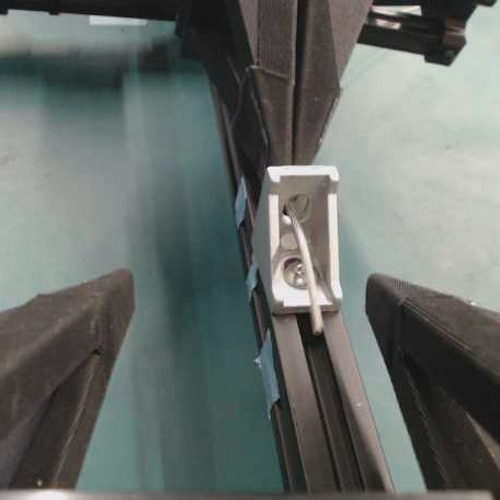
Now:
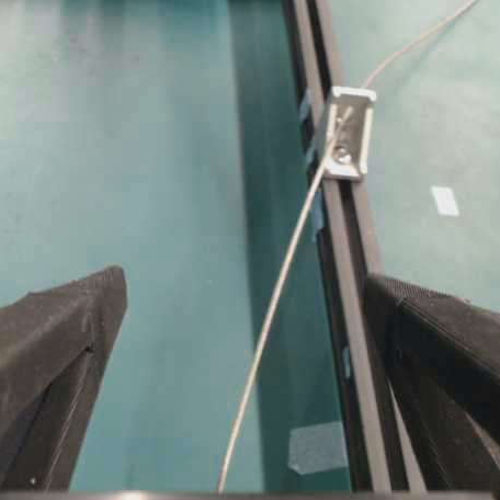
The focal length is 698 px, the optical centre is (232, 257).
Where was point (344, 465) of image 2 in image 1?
out of view
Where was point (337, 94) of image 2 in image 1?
[276, 178]
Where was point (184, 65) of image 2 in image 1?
[73, 163]
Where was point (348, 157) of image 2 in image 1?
[309, 275]
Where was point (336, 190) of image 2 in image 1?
[294, 332]
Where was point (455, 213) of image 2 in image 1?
hidden
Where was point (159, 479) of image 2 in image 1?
out of view
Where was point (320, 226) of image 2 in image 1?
[275, 396]
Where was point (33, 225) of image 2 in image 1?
out of view
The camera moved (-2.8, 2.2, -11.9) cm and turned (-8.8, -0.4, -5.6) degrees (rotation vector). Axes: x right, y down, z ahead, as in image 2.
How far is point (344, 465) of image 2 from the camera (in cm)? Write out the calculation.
In image 1: out of view, so can't triangulate
Depth ~ 26.4 cm
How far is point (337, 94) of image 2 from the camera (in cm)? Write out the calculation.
In image 1: (276, 178)
Lens distortion: small
Corrected for the turn = (276, 178) rotated by (8.8, 0.4, 5.6) degrees = (295, 72)
Shift in x = 295 - 337 = -42 px
Pixels from centre = 295 - 232 = 63 px
Depth = (focal length * move right - pixels from centre * move ahead) / shift = (698 * (-2.8) - 63 * (-11.9)) / (-42) = (-1954.4 - (-749.7)) / (-42) = -1204.7 / (-42) = 28.7 cm
